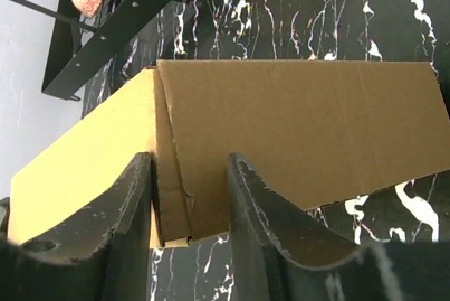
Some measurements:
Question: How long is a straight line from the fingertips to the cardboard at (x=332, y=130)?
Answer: Approx. 69 mm

